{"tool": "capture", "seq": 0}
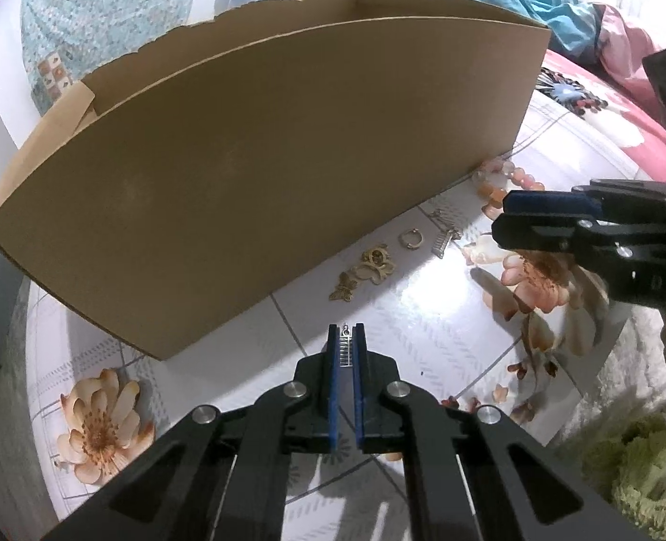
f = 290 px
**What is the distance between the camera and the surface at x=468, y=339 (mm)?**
roughly 126 millimetres

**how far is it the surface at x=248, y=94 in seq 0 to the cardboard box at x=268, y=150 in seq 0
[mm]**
roughly 21 millimetres

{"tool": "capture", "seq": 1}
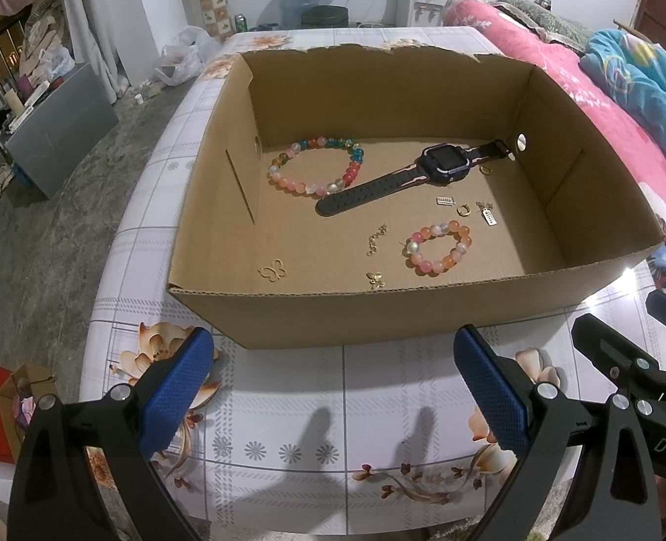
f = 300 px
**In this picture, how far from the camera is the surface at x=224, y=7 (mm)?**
roughly 1254 millimetres

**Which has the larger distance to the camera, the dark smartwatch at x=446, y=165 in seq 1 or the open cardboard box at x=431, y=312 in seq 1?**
the dark smartwatch

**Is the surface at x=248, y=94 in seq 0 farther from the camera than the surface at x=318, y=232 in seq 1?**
no

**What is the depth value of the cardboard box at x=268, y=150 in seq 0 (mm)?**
roughly 82 millimetres

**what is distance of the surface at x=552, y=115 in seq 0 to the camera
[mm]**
roughly 200 millimetres

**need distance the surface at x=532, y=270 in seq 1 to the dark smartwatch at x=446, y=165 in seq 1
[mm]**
roughly 129 millimetres

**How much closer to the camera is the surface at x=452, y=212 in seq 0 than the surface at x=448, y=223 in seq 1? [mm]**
79 millimetres

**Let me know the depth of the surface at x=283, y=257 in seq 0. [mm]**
roughly 129 millimetres

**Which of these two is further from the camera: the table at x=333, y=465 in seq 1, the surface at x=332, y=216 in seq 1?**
the surface at x=332, y=216 in seq 1

